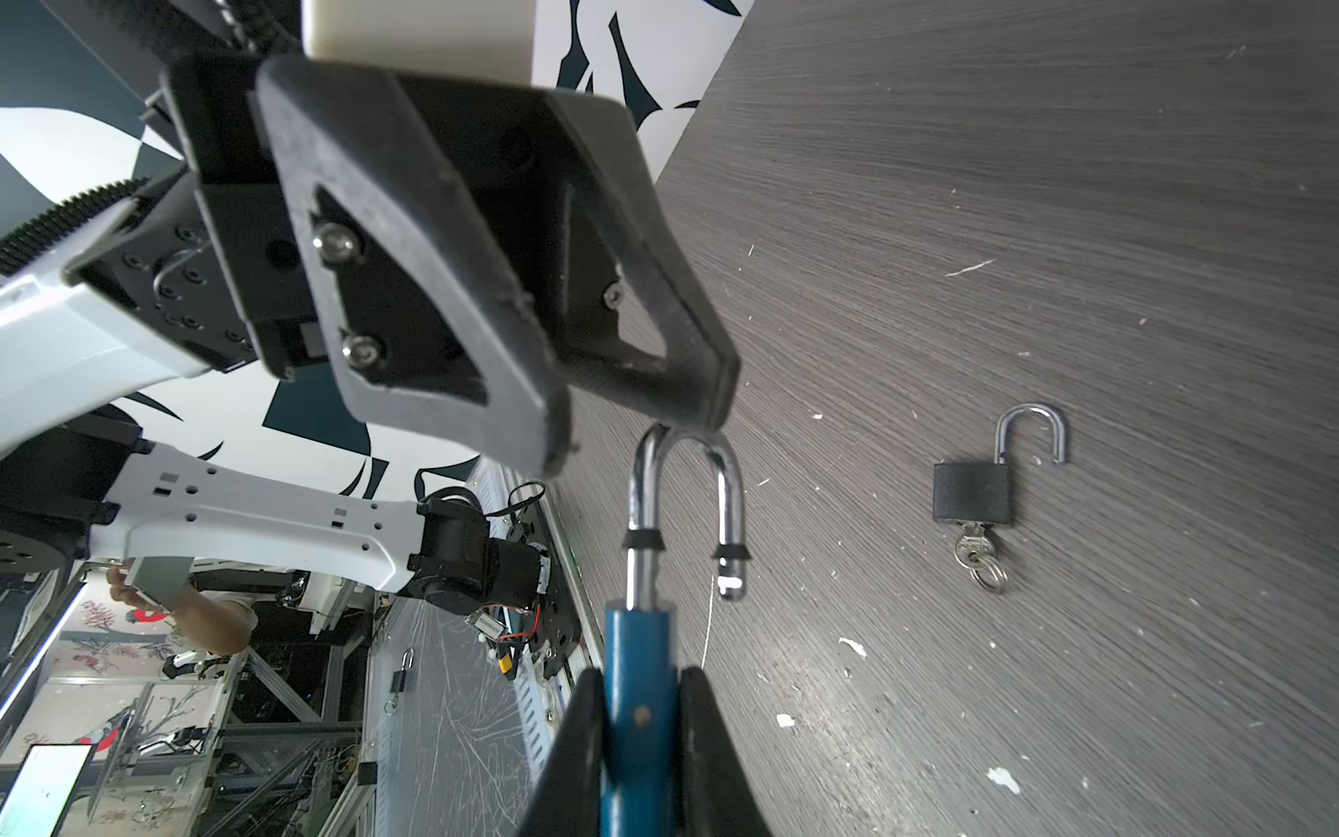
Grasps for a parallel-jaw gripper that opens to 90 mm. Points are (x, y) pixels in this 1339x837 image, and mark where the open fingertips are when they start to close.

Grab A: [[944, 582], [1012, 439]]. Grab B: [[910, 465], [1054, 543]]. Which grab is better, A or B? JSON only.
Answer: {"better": "B", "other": "slips"}

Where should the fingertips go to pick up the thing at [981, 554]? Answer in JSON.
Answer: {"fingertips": [[917, 494], [1043, 504]]}

